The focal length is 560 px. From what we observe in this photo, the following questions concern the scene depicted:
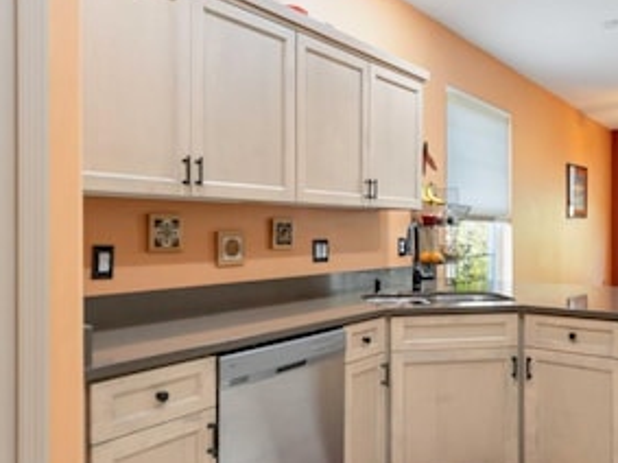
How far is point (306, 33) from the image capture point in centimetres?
237

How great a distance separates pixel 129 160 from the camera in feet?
5.93

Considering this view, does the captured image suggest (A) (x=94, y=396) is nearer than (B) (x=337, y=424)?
Yes

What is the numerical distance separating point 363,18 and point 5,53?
2317mm

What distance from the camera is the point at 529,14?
362cm

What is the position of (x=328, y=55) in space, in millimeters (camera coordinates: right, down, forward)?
(107, -778, 2466)

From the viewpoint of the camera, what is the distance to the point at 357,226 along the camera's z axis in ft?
10.1

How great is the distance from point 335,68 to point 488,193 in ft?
7.96

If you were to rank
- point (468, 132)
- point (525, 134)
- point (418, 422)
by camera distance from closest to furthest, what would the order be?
point (418, 422) < point (468, 132) < point (525, 134)

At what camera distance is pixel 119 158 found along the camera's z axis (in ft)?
5.84

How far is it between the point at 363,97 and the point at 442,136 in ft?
4.17

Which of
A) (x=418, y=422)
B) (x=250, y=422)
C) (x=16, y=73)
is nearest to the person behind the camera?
(x=16, y=73)

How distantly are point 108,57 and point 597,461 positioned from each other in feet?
7.91

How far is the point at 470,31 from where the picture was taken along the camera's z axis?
13.1 feet

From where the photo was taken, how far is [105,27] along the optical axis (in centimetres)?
173

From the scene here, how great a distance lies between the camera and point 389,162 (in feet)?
9.24

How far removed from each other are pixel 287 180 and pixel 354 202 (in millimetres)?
439

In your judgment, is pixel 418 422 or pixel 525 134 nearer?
pixel 418 422

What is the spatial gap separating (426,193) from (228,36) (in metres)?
1.73

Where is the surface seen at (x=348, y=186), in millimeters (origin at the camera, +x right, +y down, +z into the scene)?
(203, -209, 2581)

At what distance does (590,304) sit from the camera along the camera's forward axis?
7.86 feet

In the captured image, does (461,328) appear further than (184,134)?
Yes

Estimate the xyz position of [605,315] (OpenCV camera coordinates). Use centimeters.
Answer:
(124, 35, 218)
